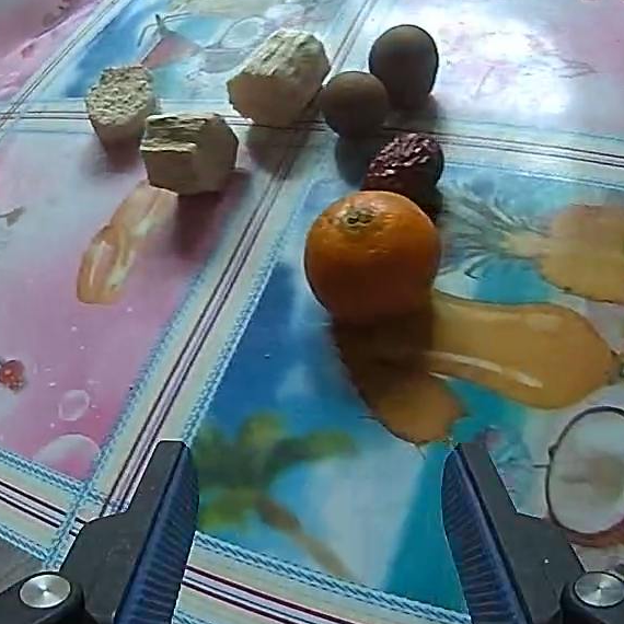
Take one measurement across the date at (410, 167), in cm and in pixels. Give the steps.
Real span ≈ 1.9 cm
Edges: (376, 153), (439, 180)
Apparent span = √((439 − 376)² + (180 − 153)²) = 69 px
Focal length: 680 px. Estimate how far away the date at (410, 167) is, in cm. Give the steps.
Distance from the camera = focal length × real span ÷ apparent span = 680 × 1.9 ÷ 69 = 18.7 cm
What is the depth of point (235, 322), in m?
0.183
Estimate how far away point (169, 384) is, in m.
0.175
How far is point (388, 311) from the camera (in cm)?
16.0
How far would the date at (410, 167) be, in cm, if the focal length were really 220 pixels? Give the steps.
Distance from the camera = focal length × real span ÷ apparent span = 220 × 1.9 ÷ 69 = 6.1 cm
